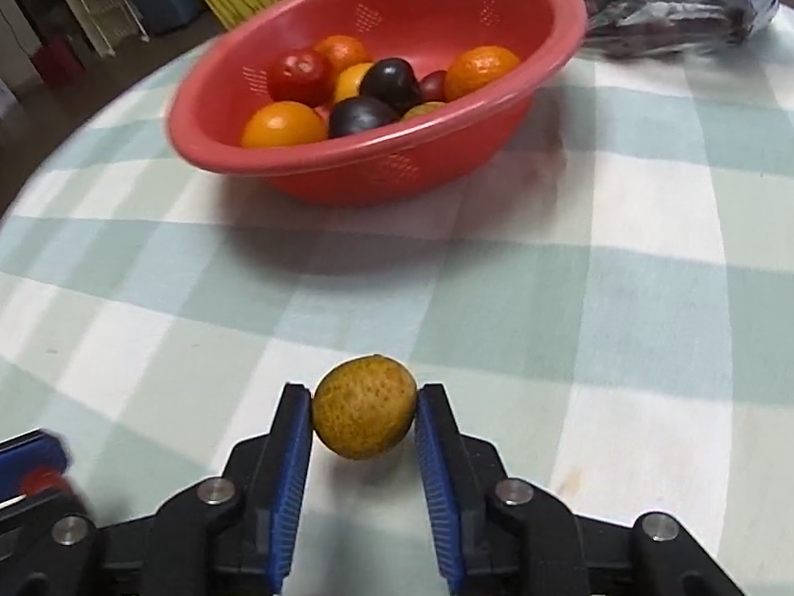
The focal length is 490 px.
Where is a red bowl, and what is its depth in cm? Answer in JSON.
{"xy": [433, 8], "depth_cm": 25.8}
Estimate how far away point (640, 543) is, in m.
0.065
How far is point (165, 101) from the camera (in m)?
0.374
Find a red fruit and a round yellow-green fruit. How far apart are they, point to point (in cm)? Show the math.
Red fruit: pixel (300, 77), depth ~ 20.7 cm
Round yellow-green fruit: pixel (362, 407), depth ~ 11.3 cm
Offset in the image plane ~ 12.2 cm
Depth offset = 20.7 - 11.3 = 9.4 cm
Straight-line distance = sqrt(offset in the image plane**2 + depth offset**2) = sqrt(12.2**2 + 9.4**2) = 15.4 cm
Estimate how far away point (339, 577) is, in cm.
12.2
